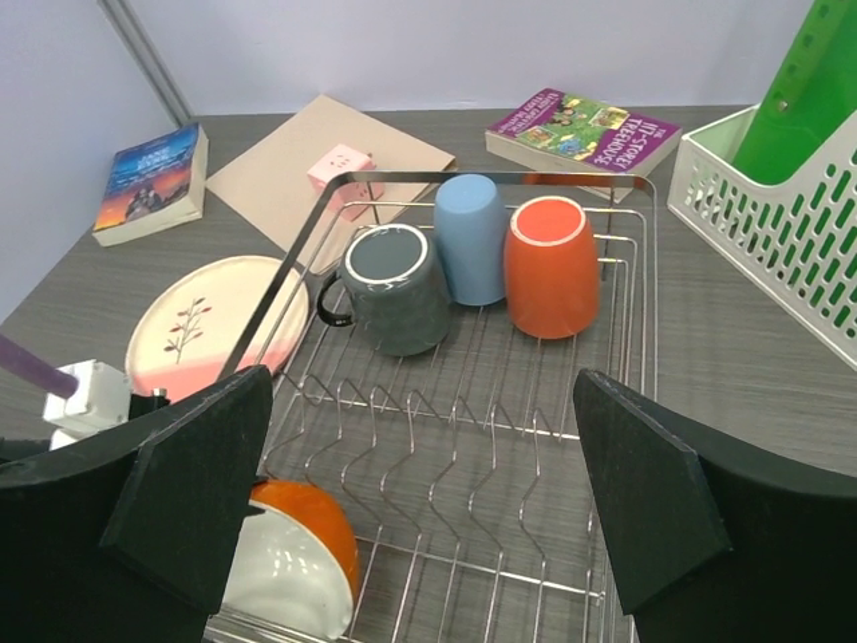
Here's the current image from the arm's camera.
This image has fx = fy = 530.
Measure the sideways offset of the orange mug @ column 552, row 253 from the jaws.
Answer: 0.092 meters to the right
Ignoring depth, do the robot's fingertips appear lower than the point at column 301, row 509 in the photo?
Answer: nope
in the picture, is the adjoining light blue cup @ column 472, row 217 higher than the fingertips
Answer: yep
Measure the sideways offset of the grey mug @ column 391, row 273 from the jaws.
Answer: 0.030 meters to the left
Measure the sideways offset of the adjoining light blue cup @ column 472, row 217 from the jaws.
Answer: 0.035 meters to the right
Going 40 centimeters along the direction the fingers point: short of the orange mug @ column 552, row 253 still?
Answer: nope
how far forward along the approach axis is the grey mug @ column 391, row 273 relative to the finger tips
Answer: ~0.218 meters
